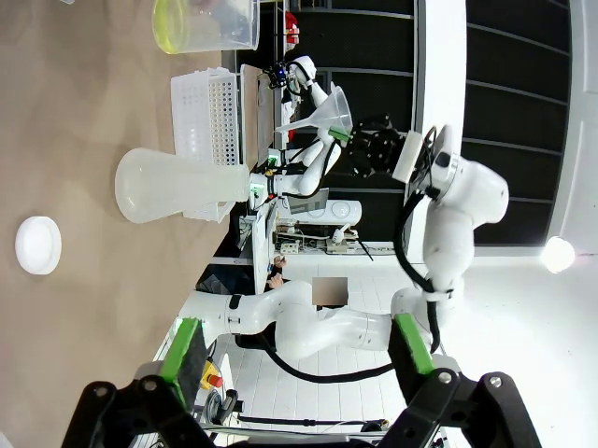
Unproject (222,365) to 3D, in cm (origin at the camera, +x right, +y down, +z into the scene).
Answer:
(-28.4, 51.4, 119.3)

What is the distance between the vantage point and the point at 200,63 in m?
0.67

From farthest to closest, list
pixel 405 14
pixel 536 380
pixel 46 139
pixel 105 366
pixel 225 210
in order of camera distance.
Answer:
pixel 405 14 → pixel 536 380 → pixel 225 210 → pixel 105 366 → pixel 46 139

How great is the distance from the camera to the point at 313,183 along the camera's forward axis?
2011 mm

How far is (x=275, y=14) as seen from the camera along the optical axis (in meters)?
3.43

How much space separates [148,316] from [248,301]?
1.425ft

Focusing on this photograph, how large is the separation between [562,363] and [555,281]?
1.94 m

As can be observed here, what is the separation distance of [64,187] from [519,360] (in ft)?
13.40

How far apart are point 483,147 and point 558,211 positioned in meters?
2.19

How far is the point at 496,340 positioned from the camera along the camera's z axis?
3.33 m

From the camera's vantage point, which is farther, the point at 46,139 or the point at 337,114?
the point at 337,114

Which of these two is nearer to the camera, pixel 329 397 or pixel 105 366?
pixel 105 366

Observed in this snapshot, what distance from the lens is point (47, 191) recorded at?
258 millimetres

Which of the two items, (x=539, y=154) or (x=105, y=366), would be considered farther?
(x=539, y=154)

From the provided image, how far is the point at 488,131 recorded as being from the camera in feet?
13.96

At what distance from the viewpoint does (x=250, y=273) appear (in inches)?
98.03

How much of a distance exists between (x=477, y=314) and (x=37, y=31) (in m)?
4.56

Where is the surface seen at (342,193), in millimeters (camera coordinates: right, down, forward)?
(658, -534, 4909)

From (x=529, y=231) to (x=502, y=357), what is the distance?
3.06 m

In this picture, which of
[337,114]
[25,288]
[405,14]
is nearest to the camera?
[25,288]

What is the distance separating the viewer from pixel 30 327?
22.7 cm

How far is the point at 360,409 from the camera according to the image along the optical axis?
8.969ft

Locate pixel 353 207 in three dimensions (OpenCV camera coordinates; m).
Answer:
(0.741, -0.296, 4.417)
